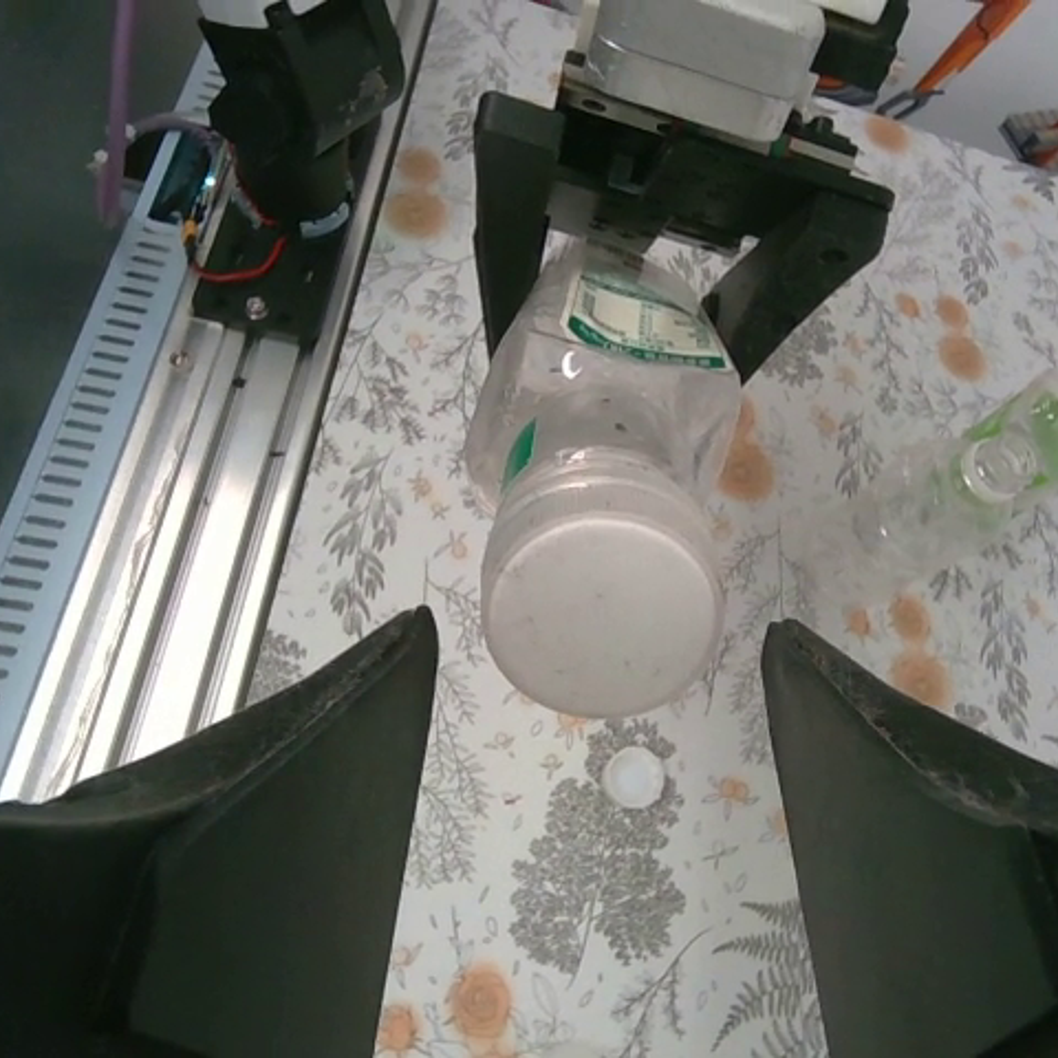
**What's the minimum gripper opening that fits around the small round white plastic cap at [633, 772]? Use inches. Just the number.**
1.4

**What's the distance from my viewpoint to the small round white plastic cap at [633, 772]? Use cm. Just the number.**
45.9

